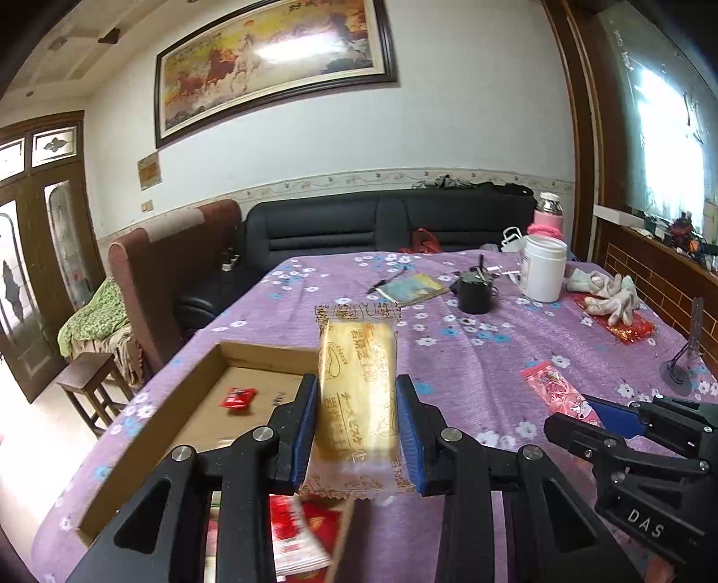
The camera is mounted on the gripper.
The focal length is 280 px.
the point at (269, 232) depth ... 153.9 cm
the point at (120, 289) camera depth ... 96.1 cm
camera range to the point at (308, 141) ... 149.9 cm
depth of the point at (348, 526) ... 13.1 cm
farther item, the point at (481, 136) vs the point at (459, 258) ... The point at (481, 136)
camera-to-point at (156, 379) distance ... 30.3 cm
